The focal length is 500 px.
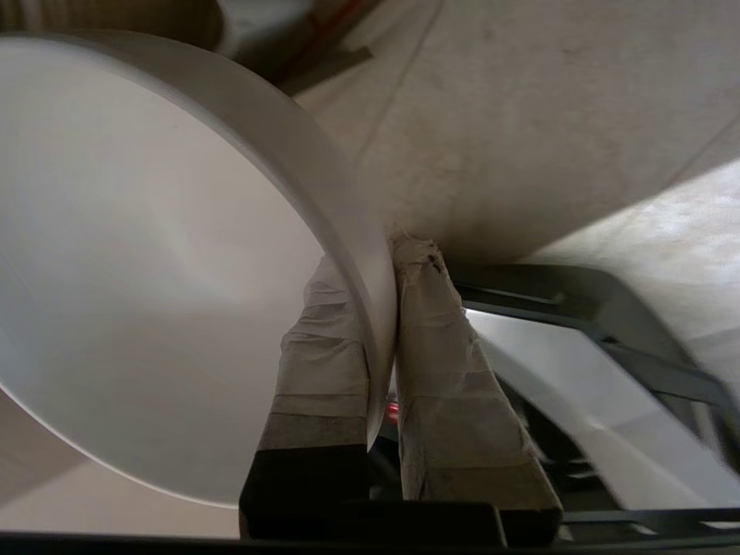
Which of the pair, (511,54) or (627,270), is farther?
(627,270)

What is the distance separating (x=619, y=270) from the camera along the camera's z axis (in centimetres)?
67.4

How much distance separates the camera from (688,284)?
652 mm

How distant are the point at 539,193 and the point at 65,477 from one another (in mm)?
984

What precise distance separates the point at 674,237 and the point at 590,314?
22.7cm

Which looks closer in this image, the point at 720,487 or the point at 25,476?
the point at 720,487

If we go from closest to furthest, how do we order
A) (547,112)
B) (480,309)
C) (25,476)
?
(480,309)
(547,112)
(25,476)

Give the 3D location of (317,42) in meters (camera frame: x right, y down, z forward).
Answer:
(-0.061, -0.269, 0.566)

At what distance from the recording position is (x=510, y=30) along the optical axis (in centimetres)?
54.5

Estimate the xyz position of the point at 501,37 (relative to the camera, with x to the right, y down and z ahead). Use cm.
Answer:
(14.2, -26.2, 55.2)

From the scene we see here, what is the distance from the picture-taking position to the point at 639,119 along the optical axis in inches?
22.59

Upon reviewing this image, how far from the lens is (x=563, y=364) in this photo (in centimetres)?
49.6

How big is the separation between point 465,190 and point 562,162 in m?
0.121

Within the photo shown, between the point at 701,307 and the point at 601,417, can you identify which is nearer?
the point at 601,417

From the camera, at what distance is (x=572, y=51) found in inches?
21.37

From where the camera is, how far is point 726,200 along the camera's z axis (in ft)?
1.934

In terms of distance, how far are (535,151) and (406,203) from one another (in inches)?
7.08

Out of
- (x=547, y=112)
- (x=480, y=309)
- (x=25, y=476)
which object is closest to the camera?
(x=480, y=309)

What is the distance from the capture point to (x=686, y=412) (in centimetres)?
49.9

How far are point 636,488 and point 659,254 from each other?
28.8 cm

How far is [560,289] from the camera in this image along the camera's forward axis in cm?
53.8

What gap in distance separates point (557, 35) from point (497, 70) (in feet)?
0.223

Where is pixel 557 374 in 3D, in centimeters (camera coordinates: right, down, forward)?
(18.3, 9.6, 50.1)
